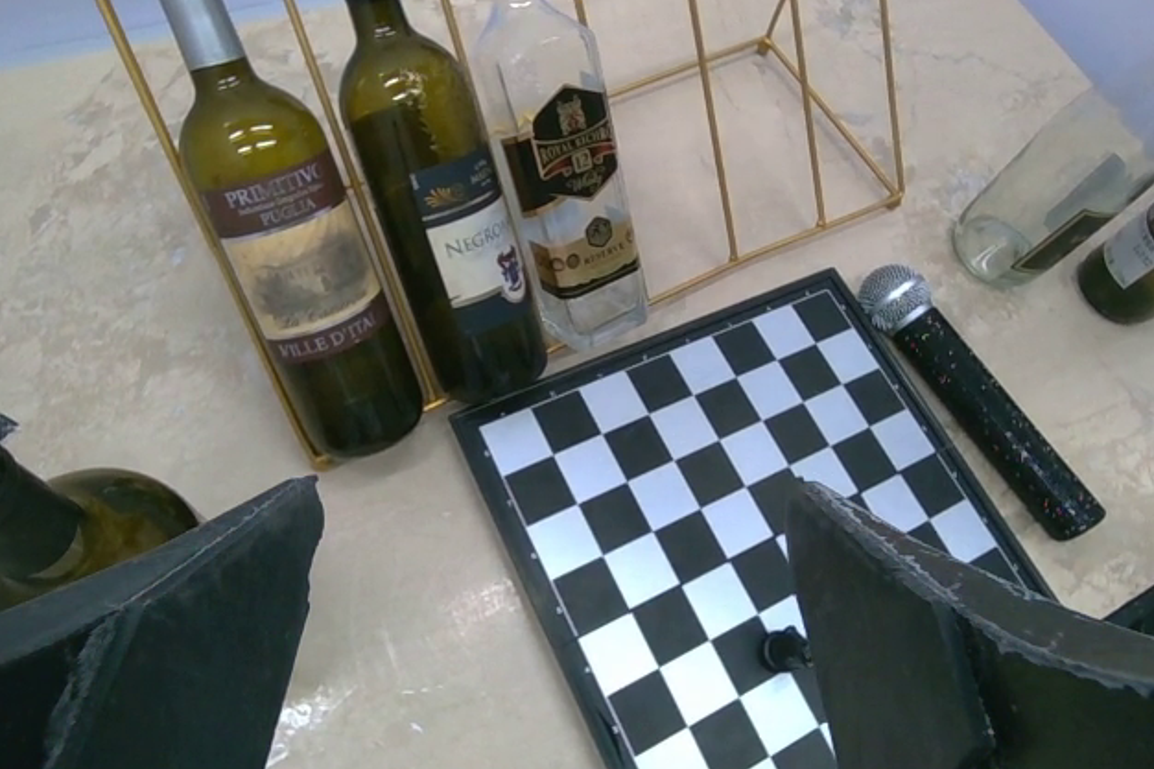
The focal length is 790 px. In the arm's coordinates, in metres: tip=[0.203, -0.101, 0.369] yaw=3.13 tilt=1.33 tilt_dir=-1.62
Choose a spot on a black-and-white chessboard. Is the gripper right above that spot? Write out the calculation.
Black-and-white chessboard: at (638, 463)
Spot straight below the gripper: (484, 684)
Offset right in the picture ≈ 0.090 m
Offset up in the picture ≈ 0.134 m
Picture right, in the arm's axes = (cos(yaw), sin(yaw)) = (cos(3.13), sin(3.13)) = (-1.000, 0.012)
Picture up, in the arm's axes = (-sin(yaw), cos(yaw)) = (-0.012, -1.000)
Move = offset right * picture right + offset up * picture up = 0.090 * (-1.000, 0.012) + 0.134 * (-0.012, -1.000) = (-0.092, -0.133) m
Target = tip + move = (0.203, -0.101) + (-0.092, -0.133) = (0.111, -0.234) m
Distance to move = sqrt((-0.092)^2 + (-0.133)^2) = 0.162 m
Lined up (within 0.02 m)? 0.162 >= 0.02, so no
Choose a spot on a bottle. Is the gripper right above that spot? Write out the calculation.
Bottle: at (259, 161)
Spot straight below the gripper: (484, 684)
Offset right in the picture ≈ -0.132 m
Offset up in the picture ≈ 0.220 m
Picture right, in the arm's axes = (cos(yaw), sin(yaw)) = (cos(3.13), sin(3.13)) = (-1.000, 0.012)
Picture up, in the arm's axes = (-sin(yaw), cos(yaw)) = (-0.012, -1.000)
Move = offset right * picture right + offset up * picture up = -0.132 * (-1.000, 0.012) + 0.220 * (-0.012, -1.000) = (0.129, -0.222) m
Target = tip + move = (0.203, -0.101) + (0.129, -0.222) = (0.332, -0.323) m
Distance to move = sqrt(0.129^2 + (-0.222)^2) = 0.257 m
Lined up (within 0.02 m)? 0.257 >= 0.02, so no
